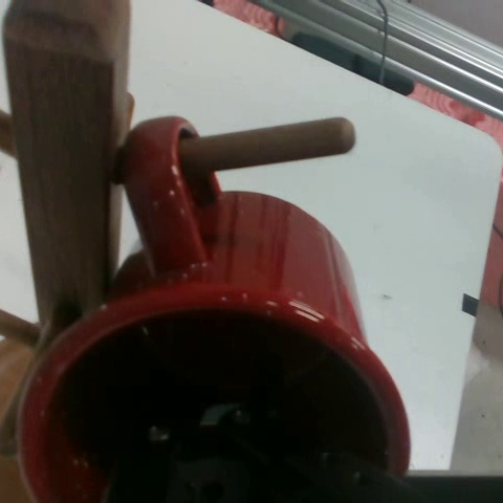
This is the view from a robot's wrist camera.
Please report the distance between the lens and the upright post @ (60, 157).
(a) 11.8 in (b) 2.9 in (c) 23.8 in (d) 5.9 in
(d) 5.9 in
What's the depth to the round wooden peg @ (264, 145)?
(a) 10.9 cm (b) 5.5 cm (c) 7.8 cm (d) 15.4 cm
(d) 15.4 cm
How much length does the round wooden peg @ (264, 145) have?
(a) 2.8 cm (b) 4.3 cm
(b) 4.3 cm
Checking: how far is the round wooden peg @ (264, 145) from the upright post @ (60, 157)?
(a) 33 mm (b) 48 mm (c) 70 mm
(b) 48 mm
